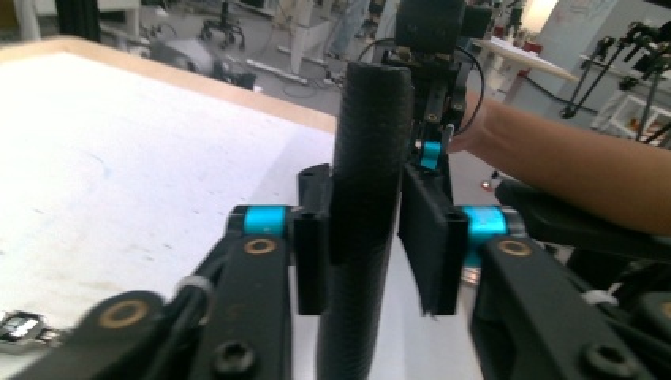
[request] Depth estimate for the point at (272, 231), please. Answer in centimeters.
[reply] About 8.4 centimeters
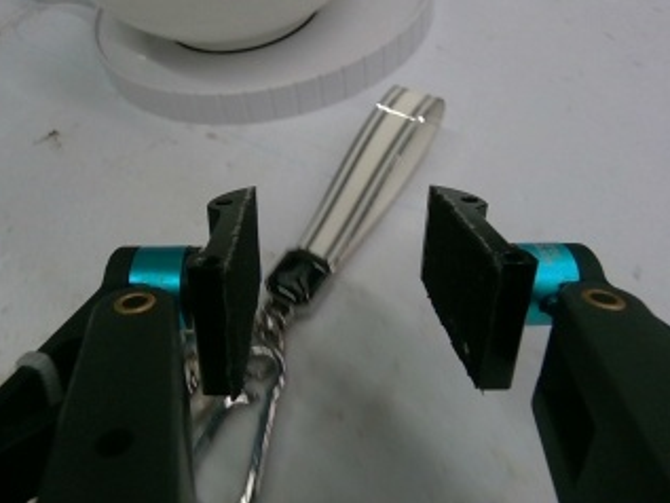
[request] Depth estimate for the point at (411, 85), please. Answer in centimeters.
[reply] About 19.2 centimeters
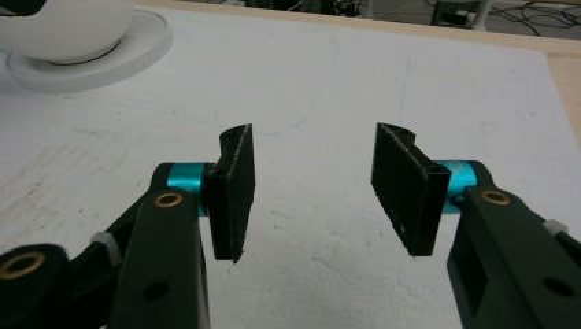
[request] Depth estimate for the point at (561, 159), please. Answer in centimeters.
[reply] About 20.2 centimeters
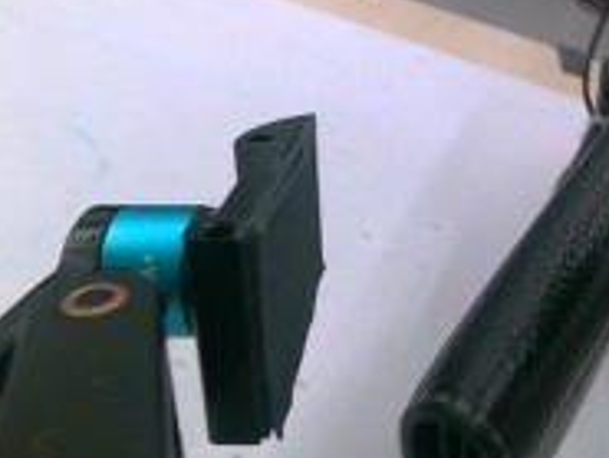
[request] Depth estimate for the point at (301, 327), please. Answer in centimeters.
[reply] About 9.7 centimeters
